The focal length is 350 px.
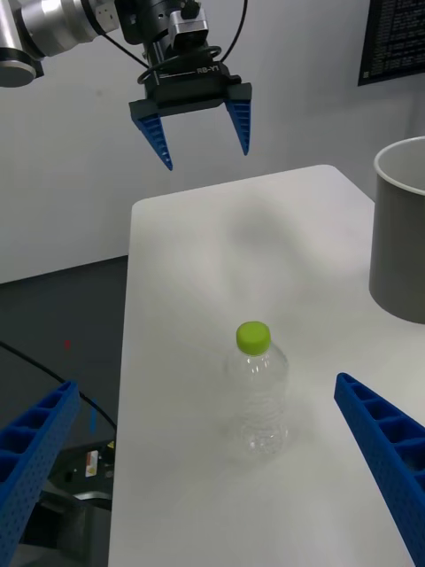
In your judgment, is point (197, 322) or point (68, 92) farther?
point (68, 92)

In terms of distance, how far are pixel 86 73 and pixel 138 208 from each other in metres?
0.900

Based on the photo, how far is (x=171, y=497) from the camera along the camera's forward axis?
0.402 metres

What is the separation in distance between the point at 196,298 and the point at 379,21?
133.8cm

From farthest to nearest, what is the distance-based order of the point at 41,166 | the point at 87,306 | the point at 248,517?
the point at 87,306
the point at 41,166
the point at 248,517

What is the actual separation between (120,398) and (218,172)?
157.5cm

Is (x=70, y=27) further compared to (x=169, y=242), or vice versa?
(x=169, y=242)

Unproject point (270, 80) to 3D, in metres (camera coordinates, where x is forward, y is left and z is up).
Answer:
(1.632, -0.291, 0.977)

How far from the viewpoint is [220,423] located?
18.36 inches

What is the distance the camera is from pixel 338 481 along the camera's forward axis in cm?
39.4

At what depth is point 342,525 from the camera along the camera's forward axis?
36.1 cm

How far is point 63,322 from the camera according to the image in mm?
1778

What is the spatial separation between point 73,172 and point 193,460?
1.637 m

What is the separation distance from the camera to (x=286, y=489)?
0.395 metres

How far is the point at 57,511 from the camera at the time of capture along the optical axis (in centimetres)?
66.7

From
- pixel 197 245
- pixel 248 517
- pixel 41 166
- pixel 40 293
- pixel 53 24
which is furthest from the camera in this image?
pixel 40 293

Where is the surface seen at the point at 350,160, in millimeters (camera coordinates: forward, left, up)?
(1987, -810, 723)

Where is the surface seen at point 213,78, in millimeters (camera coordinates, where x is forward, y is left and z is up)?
(467, -6, 281)

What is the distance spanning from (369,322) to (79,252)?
1.785 metres

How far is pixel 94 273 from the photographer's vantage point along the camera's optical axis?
81.38 inches

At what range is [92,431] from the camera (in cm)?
132.8

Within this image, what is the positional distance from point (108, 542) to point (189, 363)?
0.454 m
